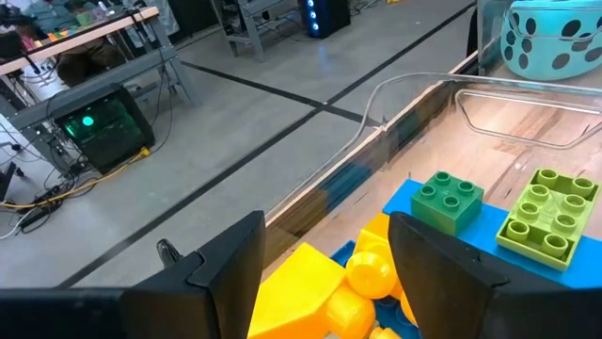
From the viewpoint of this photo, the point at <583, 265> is 16 centimetres away.
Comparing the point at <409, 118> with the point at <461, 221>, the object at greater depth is the point at <409, 118>.
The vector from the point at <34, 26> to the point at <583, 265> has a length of 322 centimetres.
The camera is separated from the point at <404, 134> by 33 centimetres.
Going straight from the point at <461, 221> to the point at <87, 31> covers 281 centimetres.
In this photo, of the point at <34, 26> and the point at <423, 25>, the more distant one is the point at <423, 25>.
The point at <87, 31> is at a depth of 219 centimetres.
